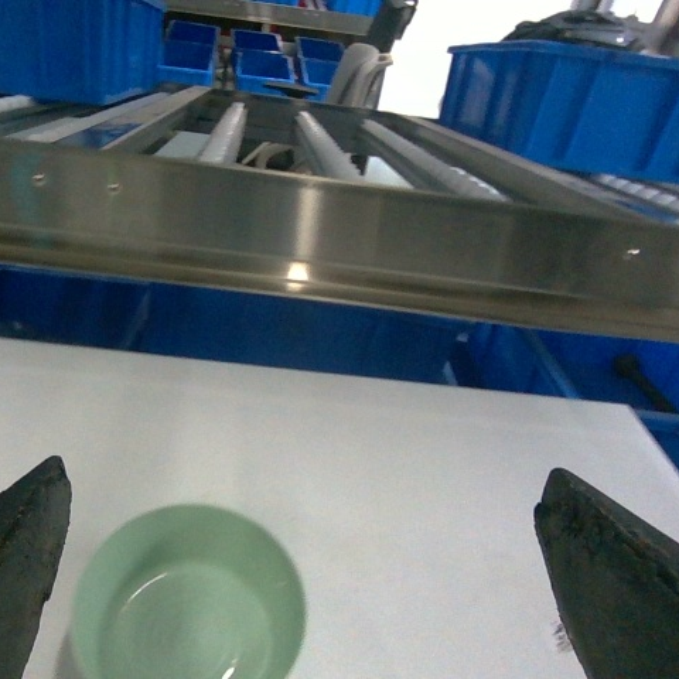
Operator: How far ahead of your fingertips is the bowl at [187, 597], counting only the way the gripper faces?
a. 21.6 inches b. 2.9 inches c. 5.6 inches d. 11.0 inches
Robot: c
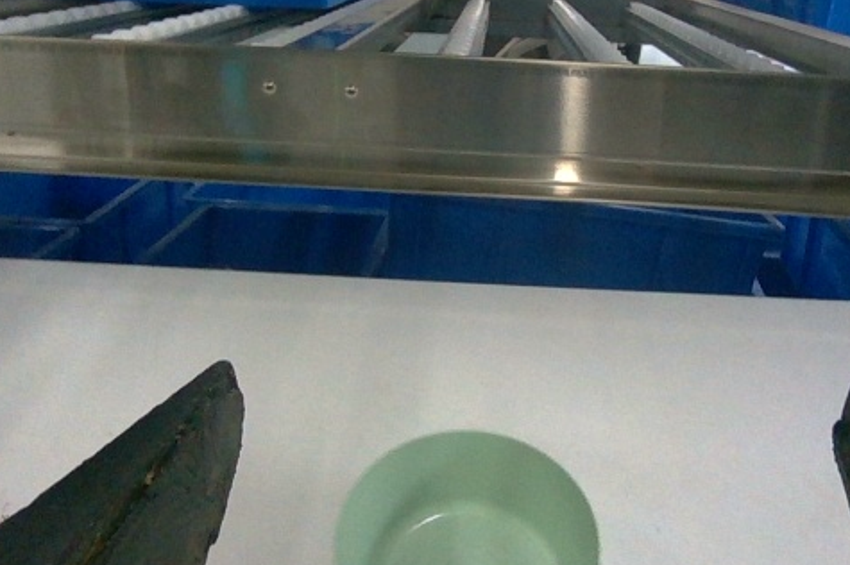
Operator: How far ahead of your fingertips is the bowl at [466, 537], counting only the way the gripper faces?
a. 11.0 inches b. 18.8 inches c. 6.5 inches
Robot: c
